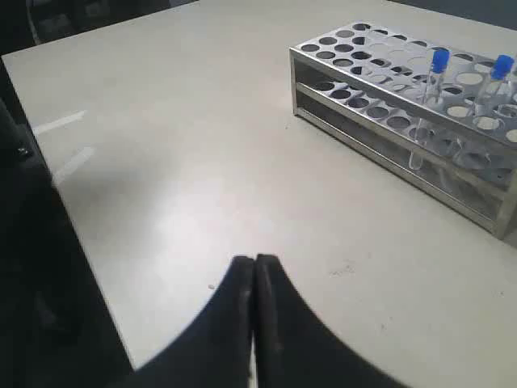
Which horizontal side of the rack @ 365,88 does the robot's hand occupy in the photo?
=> left
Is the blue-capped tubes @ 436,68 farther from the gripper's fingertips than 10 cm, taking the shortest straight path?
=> Yes.
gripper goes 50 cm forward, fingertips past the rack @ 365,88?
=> Yes.
